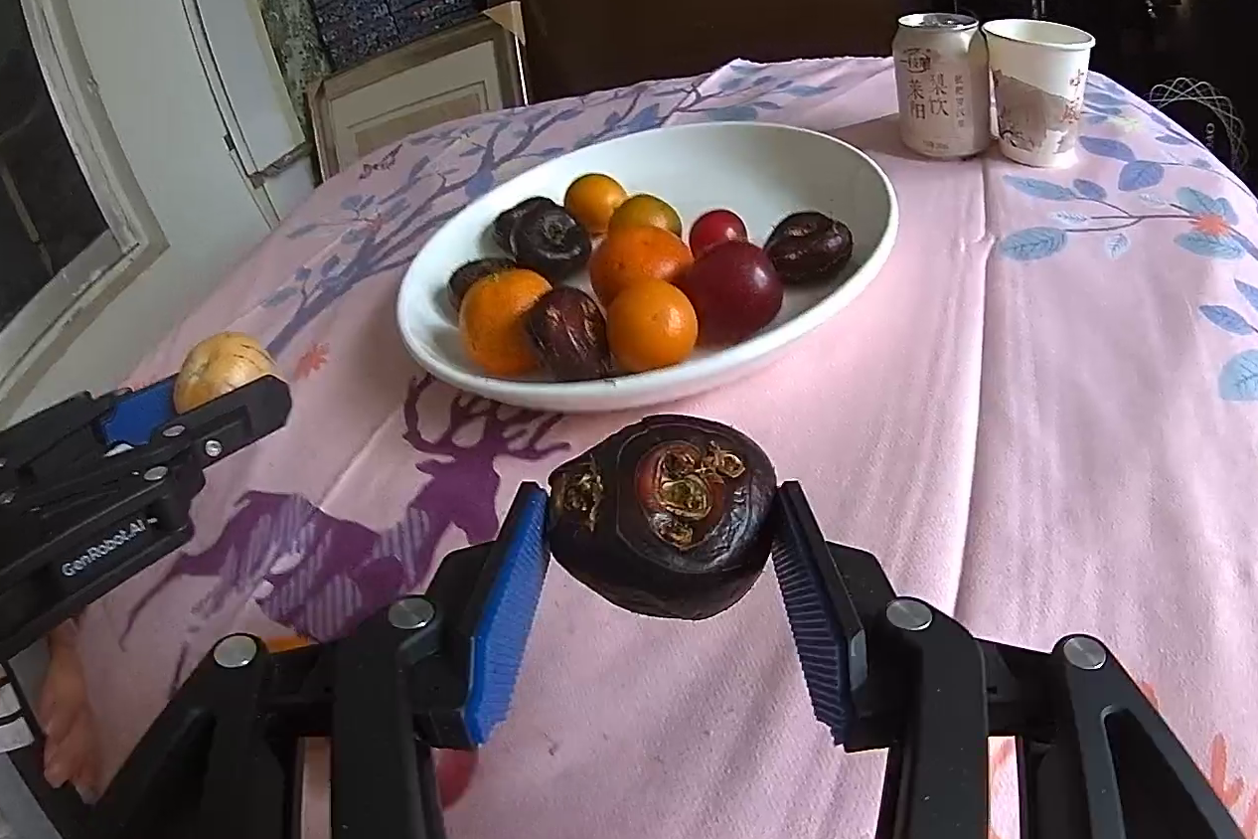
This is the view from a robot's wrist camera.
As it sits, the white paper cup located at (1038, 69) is eight centimetres tall.
